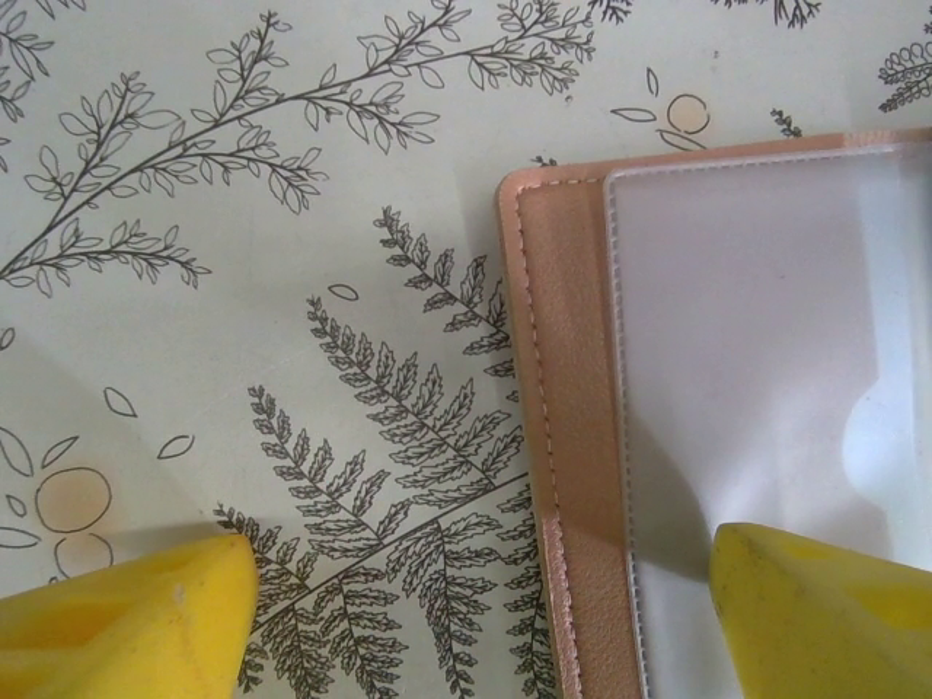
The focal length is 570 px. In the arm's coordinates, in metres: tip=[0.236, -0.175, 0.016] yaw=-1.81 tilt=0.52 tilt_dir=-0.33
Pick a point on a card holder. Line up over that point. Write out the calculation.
Card holder: at (551, 207)
Where the gripper would land: (480, 551)
Error right in the image ≈ 0.013 m
Error up in the image ≈ 0.059 m
Image right, in the arm's axes = (cos(yaw), sin(yaw)) = (cos(-1.81), sin(-1.81)) = (-0.237, -0.972)
Image up, in the arm's axes = (-sin(yaw), cos(yaw)) = (0.972, -0.237)
Move = error right * image right + error up * image up = 0.013 * (-0.237, -0.972) + 0.059 * (0.972, -0.237) = (0.054, -0.027) m
Target = tip + move = (0.236, -0.175) + (0.054, -0.027) = (0.290, -0.202) m
Distance to move = sqrt(0.054^2 + (-0.027)^2) = 0.060 m
Lined up before the move (within 0.02 m)? 0.060 >= 0.02, so no
